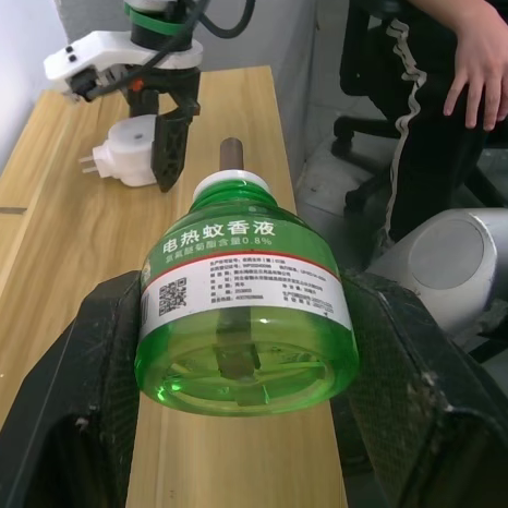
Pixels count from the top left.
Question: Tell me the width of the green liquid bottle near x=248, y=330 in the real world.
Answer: 3.7 centimeters

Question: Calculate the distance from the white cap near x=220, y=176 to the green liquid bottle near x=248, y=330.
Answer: 4.0 centimeters

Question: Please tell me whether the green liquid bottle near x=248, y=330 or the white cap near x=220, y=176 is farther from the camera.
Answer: the white cap

